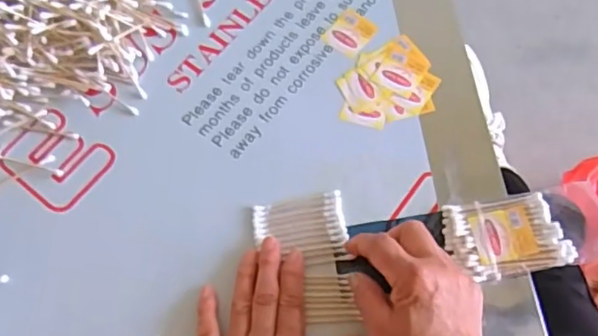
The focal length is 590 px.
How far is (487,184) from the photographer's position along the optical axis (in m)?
0.479

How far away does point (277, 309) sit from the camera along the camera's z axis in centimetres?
44.1

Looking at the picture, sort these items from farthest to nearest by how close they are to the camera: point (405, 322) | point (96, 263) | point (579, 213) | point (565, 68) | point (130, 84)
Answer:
point (565, 68) > point (130, 84) > point (96, 263) > point (579, 213) > point (405, 322)

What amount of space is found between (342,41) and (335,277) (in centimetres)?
22.3

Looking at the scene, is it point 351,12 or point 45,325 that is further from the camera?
point 351,12

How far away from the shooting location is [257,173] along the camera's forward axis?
50.9 cm

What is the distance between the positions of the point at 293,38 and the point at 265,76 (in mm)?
48

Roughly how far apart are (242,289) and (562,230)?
0.808 feet

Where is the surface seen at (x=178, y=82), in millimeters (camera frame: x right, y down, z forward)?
(-111, -80, 553)

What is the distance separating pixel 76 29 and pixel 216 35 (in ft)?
0.413

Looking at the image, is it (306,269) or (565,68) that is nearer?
(306,269)

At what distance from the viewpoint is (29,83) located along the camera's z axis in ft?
1.819

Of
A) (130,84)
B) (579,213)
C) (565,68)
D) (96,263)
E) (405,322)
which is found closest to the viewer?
(405,322)

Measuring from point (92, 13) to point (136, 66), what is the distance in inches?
2.36

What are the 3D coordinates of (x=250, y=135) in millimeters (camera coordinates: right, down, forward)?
(-42, -29, 524)

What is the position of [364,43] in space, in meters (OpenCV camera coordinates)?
(0.061, -0.117, 0.546)

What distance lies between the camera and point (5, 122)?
0.549 m

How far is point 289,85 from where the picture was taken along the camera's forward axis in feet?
1.768

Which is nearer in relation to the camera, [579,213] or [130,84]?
[579,213]

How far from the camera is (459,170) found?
0.484 meters

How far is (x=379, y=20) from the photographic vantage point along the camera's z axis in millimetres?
552

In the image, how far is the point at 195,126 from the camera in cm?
53.3

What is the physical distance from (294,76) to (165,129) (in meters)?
0.125
